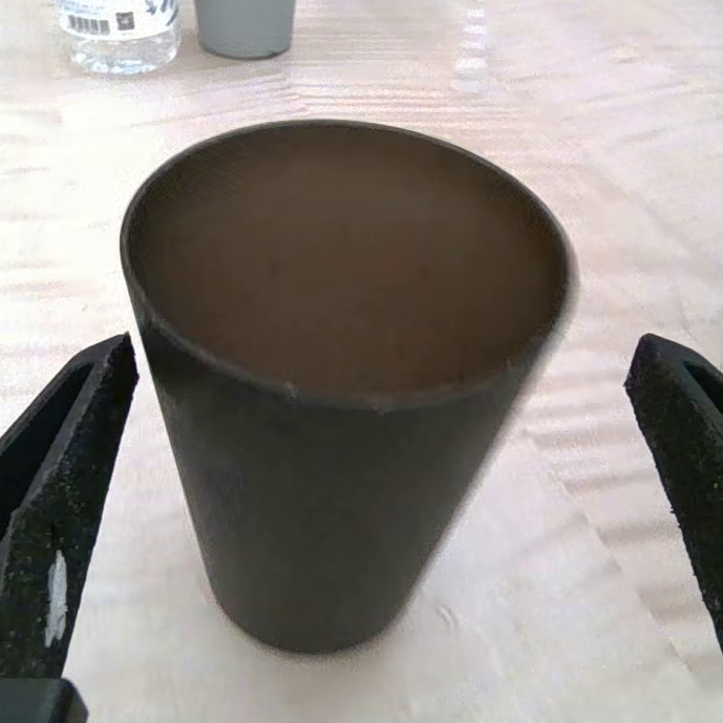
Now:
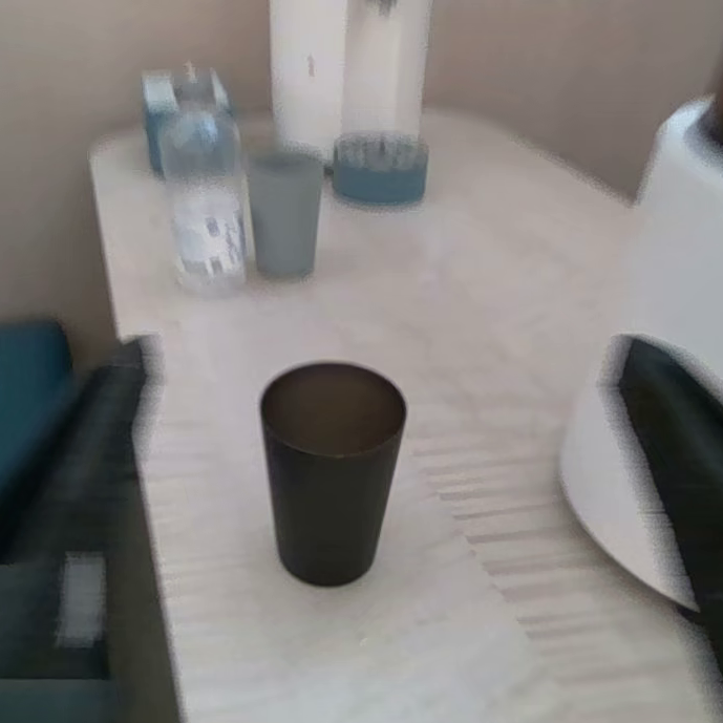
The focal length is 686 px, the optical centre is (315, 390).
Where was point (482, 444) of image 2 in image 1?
[597, 337]
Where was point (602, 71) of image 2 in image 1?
out of view
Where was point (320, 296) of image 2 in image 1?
[300, 84]
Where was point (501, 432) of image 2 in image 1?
[626, 316]
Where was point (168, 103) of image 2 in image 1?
out of view
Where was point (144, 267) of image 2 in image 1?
[14, 32]
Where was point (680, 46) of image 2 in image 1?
out of view
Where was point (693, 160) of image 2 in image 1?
out of view
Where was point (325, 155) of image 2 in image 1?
out of view
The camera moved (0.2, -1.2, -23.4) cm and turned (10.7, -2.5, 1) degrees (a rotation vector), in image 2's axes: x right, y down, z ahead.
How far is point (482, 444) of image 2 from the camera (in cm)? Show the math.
Match in image 1: (597, 337)
Lens distortion: small
With the camera's turn undone = (597, 337) rotated by (-10.7, 2.5, -1) degrees = (634, 460)
Parallax in x = 634 − 482 = 152 px
Pixels from centre = 634 − 315 = 319 px
Depth = (focal length × move right − pixels from centre × move ahead) / parallax = (686 × 0.2 − 319 × (-23.4)) / 152 = (137.2 − (-7464.6)) / 152 = 7601.8 / 152 = 50.0 cm
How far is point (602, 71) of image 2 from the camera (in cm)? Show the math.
Match in image 1: out of view, so can't triangulate
Depth ≈ 129.2 cm
